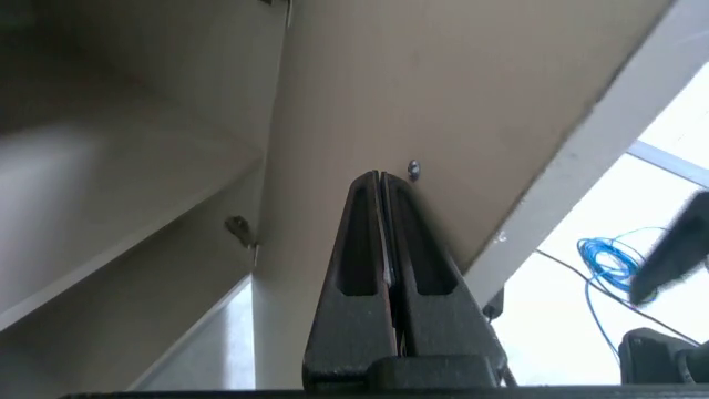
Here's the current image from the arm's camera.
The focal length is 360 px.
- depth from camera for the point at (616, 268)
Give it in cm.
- 110.2 cm
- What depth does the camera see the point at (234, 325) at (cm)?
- 70.4 cm
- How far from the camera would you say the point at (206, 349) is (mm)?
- 655 mm
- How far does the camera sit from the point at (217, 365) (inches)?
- 25.3 in
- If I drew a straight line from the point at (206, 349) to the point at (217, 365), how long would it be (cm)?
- 3.6 cm
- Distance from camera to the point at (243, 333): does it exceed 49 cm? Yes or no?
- Yes
